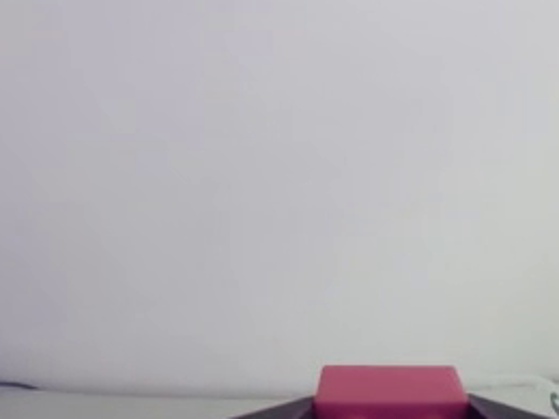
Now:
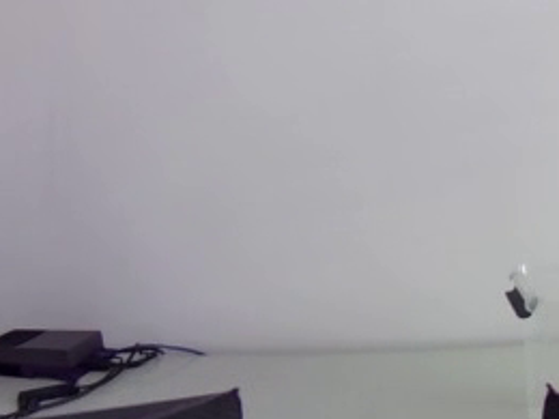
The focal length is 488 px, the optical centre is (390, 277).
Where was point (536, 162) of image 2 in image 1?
[378, 218]
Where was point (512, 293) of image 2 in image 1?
out of view
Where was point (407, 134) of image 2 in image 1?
[238, 179]
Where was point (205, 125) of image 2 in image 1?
[26, 152]
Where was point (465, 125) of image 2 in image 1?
[304, 173]
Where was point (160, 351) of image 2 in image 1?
out of view
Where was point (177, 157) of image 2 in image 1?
out of view
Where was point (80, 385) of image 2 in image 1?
out of view
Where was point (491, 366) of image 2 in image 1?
out of view
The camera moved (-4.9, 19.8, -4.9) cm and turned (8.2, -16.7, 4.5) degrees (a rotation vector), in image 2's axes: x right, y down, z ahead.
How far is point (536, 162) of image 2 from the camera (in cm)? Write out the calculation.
In image 1: (378, 218)
Lens distortion: too large to triangulate
Estimated depth ≈ 76.5 cm
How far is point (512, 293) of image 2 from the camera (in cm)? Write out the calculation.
In image 1: out of view, so can't triangulate
Estimated depth ≈ 48.3 cm
